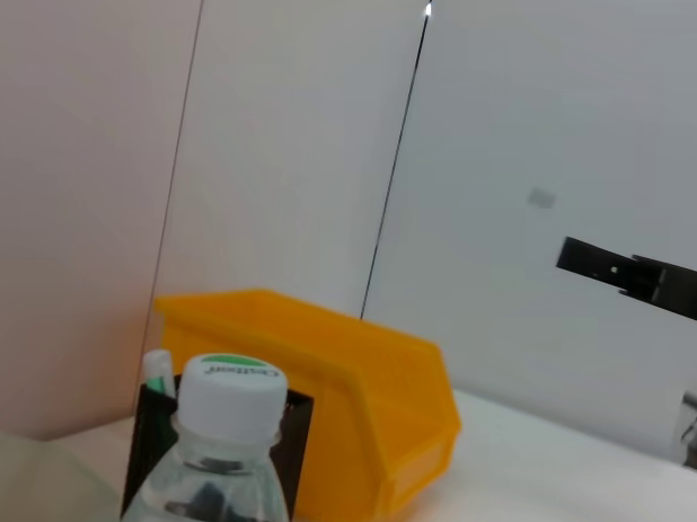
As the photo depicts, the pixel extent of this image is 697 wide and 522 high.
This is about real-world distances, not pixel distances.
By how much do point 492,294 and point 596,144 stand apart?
0.22m

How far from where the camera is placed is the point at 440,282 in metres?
0.90

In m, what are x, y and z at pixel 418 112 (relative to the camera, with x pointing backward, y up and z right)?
(-0.911, 0.197, 0.093)

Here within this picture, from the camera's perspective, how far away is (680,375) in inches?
31.03

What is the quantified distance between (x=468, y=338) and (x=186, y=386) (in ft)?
2.35

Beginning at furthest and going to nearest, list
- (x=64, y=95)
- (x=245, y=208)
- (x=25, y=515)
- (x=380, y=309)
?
(x=380, y=309), (x=245, y=208), (x=64, y=95), (x=25, y=515)

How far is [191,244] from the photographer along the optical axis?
618 millimetres

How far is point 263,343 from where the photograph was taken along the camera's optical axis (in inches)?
18.54

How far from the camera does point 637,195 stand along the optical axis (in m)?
0.80

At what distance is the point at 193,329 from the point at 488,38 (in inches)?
22.52

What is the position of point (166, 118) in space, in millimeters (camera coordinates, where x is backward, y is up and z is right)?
(-559, 115, -148)

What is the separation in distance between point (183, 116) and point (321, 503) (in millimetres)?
327

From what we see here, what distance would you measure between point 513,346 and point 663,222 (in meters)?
0.23

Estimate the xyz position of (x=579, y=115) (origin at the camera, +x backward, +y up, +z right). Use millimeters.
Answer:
(-827, 173, 273)

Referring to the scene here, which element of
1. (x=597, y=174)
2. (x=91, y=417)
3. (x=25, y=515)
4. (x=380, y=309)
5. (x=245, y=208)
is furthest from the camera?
(x=380, y=309)

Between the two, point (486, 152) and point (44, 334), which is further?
point (486, 152)

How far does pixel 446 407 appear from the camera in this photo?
21.57 inches

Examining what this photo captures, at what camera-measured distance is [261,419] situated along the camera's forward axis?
8.07 inches

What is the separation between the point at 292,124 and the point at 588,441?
477mm

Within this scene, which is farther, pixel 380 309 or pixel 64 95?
pixel 380 309

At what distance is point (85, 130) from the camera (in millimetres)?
494

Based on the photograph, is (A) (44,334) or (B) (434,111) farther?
(B) (434,111)

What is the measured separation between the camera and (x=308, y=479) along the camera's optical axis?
0.47 meters
